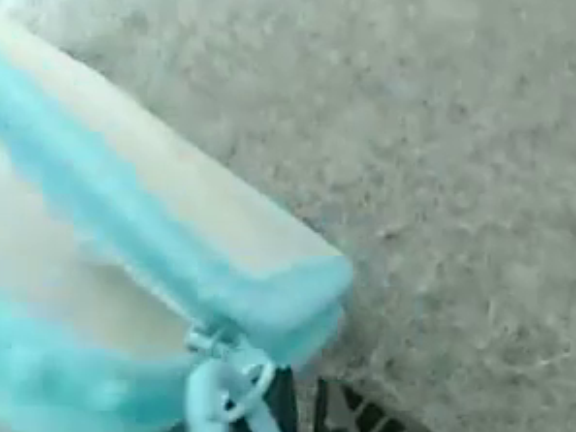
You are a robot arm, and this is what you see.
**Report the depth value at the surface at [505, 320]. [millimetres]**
300 millimetres

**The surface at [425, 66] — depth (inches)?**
14.6 inches

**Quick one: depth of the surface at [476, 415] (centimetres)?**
28.1 centimetres

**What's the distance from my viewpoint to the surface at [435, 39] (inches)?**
14.9 inches

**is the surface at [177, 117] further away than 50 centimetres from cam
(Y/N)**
N

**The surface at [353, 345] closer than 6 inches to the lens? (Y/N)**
N

